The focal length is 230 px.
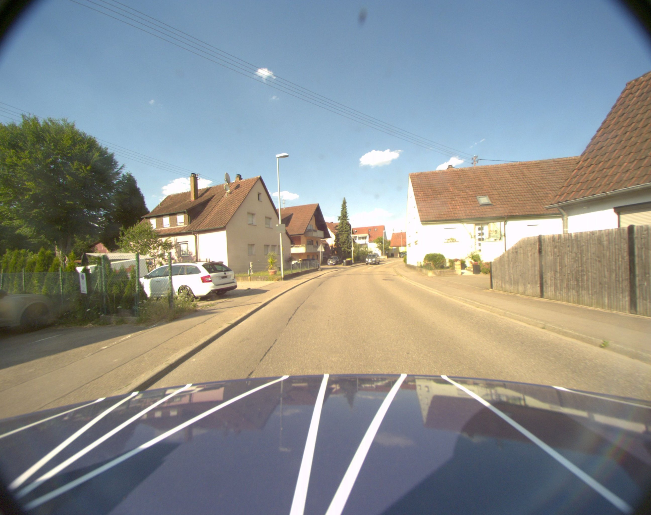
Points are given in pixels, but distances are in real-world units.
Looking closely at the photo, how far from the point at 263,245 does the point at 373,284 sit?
1210 cm

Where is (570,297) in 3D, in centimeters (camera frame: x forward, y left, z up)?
(585, -622, -97)

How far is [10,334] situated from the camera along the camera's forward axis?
5.69 m

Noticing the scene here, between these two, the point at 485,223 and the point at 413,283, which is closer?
the point at 413,283

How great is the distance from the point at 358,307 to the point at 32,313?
30.7 feet

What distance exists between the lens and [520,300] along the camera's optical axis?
7.26 m

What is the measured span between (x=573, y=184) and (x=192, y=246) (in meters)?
24.5

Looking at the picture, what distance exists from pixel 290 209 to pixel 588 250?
40.4 metres

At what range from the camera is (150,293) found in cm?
846

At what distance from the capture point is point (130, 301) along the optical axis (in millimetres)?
5892

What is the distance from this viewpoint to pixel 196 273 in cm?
797

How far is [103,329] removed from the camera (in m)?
6.17

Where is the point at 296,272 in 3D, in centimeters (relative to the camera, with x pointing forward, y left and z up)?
(1975, 258, -107)

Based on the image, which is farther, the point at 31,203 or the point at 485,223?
the point at 31,203

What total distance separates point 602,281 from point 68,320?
46.7 feet

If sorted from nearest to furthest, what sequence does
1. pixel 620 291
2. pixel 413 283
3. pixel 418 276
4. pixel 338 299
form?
pixel 620 291 → pixel 338 299 → pixel 413 283 → pixel 418 276

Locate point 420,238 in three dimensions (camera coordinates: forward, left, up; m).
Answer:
(20.10, -8.28, 1.88)

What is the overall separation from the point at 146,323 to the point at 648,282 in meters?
10.7

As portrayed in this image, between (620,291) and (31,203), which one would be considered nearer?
(620,291)

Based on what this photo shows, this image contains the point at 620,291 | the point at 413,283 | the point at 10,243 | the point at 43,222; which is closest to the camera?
the point at 620,291

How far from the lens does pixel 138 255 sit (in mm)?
16880

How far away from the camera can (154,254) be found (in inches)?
707

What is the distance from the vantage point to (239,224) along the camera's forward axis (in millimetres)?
19647
